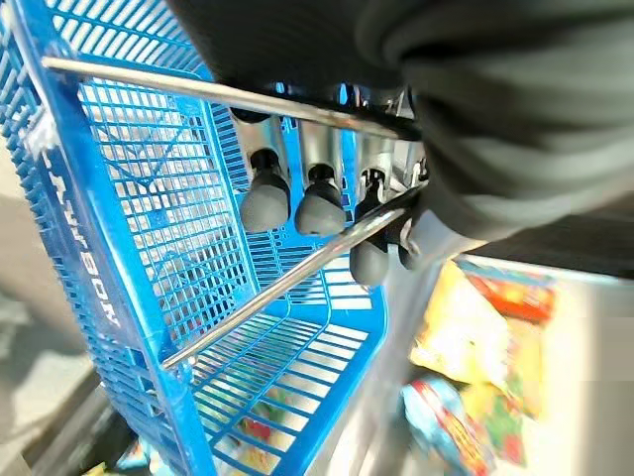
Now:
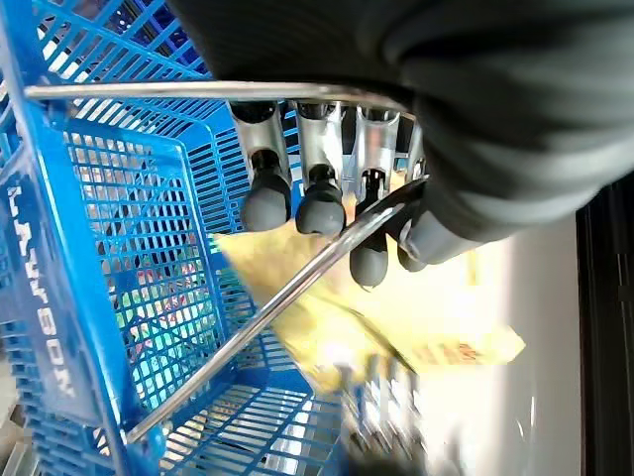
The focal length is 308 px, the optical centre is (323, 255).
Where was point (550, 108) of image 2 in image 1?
on the gripper
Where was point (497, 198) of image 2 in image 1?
on the gripper
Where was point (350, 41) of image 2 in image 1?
on the gripper
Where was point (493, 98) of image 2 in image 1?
on the gripper
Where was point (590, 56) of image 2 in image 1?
on the gripper
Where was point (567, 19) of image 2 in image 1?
on the gripper
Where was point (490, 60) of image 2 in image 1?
on the gripper
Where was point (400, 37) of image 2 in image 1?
on the gripper
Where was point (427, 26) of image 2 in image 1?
on the gripper
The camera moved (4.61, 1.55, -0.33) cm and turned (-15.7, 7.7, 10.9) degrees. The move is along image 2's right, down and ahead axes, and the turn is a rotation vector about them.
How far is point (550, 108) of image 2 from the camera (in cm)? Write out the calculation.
Match in image 1: it moves with the camera, so can't triangulate
Depth by eye ≈ 4.6 cm
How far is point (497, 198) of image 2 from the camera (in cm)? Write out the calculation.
Match in image 1: it moves with the camera, so can't triangulate
Depth by eye ≈ 6.4 cm
